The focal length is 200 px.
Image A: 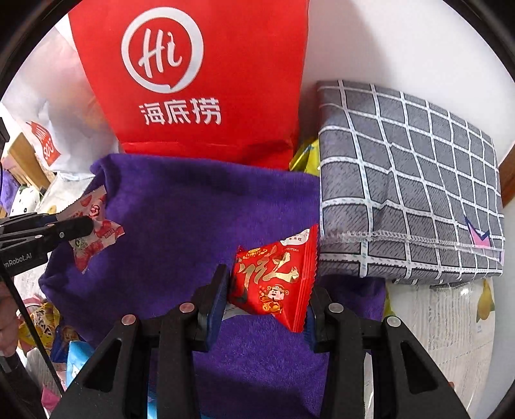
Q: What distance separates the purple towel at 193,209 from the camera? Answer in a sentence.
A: From where the picture was taken, the purple towel at 193,209 is about 7.8 inches away.
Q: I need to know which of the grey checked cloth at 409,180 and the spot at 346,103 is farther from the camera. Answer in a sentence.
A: Measured from the camera, the farther of the grey checked cloth at 409,180 and the spot at 346,103 is the spot at 346,103.
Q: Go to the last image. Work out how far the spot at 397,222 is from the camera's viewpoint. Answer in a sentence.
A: The camera is separated from the spot at 397,222 by 5.2 inches.
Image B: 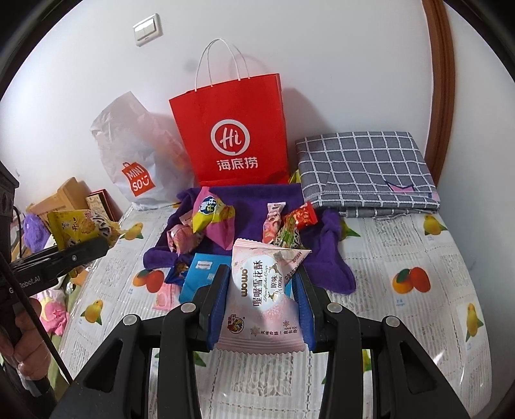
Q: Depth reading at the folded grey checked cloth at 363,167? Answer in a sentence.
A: Relative to the camera, the folded grey checked cloth at 363,167 sits at a depth of 16.1 inches.
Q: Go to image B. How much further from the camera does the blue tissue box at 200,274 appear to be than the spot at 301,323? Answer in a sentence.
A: With the spot at 301,323 set to zero depth, the blue tissue box at 200,274 sits at 7.2 inches.
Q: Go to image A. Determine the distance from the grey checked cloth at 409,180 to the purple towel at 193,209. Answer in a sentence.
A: From the grey checked cloth at 409,180 to the purple towel at 193,209 it is 8.6 inches.
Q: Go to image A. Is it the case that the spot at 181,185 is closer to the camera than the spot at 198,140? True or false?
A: False
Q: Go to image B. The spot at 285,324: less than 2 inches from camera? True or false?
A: False
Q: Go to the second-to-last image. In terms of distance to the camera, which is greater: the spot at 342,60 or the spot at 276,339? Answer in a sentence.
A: In terms of distance to the camera, between the spot at 342,60 and the spot at 276,339 the larger belongs to the spot at 342,60.
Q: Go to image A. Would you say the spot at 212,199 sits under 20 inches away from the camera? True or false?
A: True
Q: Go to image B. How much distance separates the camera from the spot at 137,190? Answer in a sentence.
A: In camera coordinates, the spot at 137,190 has a depth of 18.2 inches.
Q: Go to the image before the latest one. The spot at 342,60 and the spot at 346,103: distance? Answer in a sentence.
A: The spot at 342,60 and the spot at 346,103 sit about 2.6 inches from each other.
